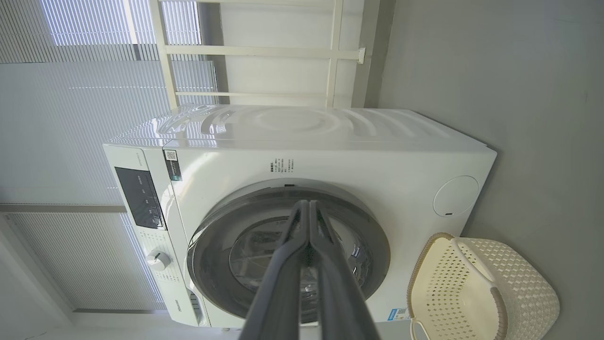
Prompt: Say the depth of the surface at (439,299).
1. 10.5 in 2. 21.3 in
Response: 2. 21.3 in

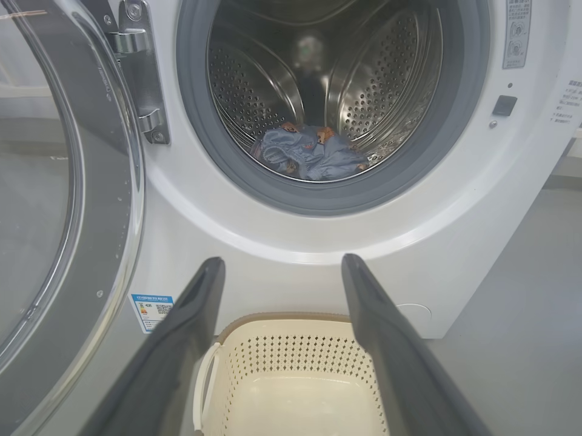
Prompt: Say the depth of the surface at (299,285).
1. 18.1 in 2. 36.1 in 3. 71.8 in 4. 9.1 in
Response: 1. 18.1 in

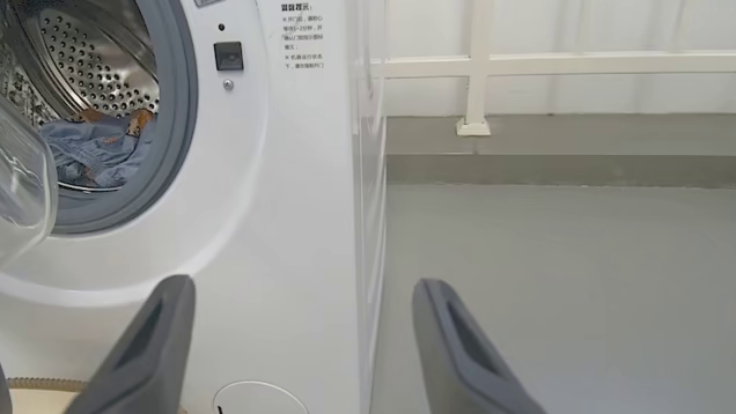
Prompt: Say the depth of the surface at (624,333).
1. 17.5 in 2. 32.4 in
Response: 2. 32.4 in

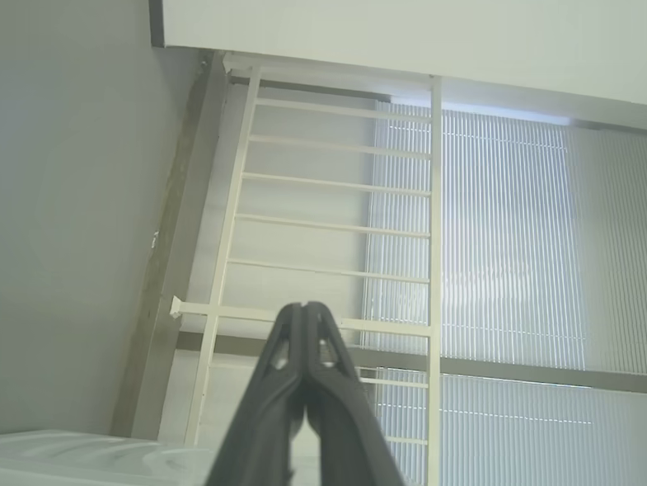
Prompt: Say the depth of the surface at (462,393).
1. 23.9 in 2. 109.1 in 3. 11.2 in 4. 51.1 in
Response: 4. 51.1 in

